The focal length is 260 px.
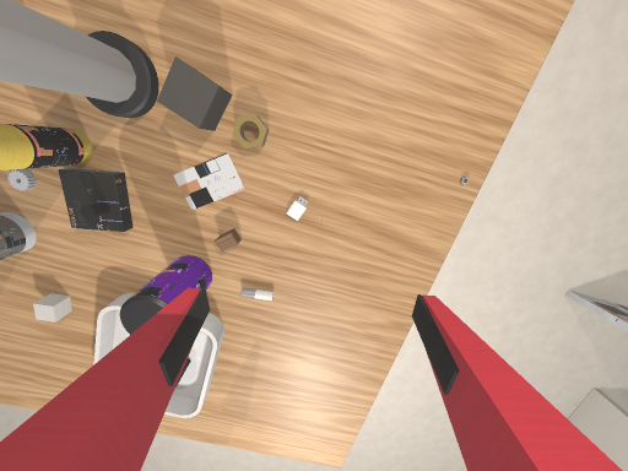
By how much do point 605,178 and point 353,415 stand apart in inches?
54.28

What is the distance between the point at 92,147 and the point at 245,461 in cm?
198.7

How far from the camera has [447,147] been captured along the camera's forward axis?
357mm

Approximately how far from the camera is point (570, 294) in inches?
47.99

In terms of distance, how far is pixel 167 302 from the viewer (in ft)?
0.985

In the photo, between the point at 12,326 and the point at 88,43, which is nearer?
the point at 88,43

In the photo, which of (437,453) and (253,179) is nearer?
(253,179)

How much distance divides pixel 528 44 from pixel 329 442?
740 millimetres

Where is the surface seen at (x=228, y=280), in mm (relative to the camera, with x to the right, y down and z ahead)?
(-138, 72, 421)

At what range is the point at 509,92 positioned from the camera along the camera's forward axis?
33.6 centimetres

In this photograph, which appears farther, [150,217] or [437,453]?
[437,453]

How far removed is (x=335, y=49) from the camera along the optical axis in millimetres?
320

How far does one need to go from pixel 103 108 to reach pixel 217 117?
0.137m

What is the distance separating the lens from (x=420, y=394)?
4.750ft

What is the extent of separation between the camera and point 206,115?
29.9cm

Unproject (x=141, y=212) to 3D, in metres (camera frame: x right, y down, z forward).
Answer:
(-0.254, -0.033, 0.384)

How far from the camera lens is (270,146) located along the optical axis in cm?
35.5
